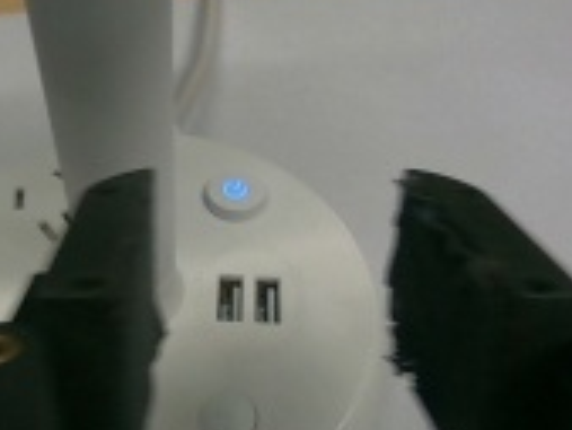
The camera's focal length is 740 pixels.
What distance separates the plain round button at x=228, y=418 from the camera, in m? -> It's roughly 0.151m from the lens.
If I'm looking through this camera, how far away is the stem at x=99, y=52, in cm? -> The depth is 11.0cm.
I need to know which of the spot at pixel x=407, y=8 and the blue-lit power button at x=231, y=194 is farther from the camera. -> Looks like the spot at pixel x=407, y=8.
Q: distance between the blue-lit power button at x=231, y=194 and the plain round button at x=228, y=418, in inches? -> Somewhere around 2.4in.
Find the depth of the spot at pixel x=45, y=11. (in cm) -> Roughly 10.6cm.
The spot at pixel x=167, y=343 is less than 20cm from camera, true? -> Yes
